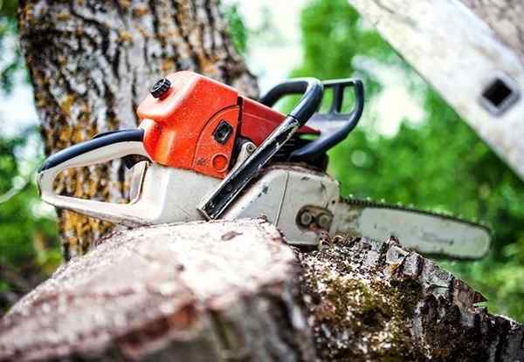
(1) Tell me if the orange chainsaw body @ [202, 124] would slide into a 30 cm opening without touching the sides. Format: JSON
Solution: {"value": true}
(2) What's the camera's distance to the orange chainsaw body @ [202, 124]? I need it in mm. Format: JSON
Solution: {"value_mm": 1140}
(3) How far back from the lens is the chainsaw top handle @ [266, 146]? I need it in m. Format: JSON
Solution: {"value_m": 1.161}
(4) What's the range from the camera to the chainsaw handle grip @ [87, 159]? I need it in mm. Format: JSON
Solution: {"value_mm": 1092}
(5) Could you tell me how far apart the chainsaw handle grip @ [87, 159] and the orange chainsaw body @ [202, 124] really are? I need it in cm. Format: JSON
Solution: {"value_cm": 16.9}
